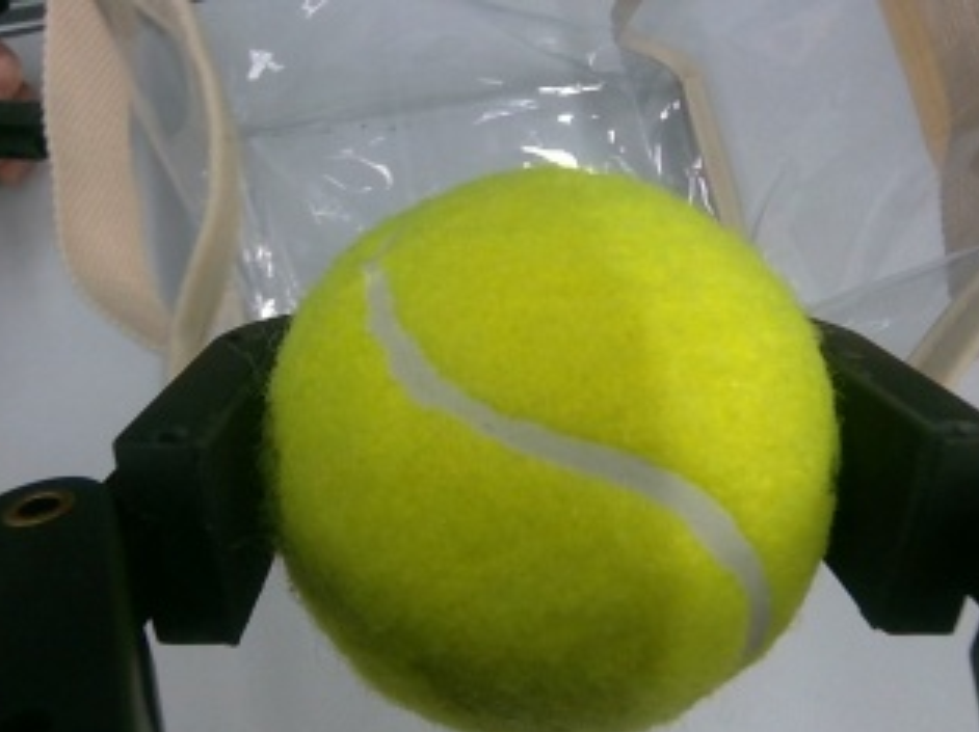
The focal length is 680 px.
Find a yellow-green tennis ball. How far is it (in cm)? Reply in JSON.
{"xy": [553, 425], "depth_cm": 6.5}
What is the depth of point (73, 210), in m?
0.174
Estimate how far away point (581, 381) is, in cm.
6.6
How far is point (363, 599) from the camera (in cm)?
6.9
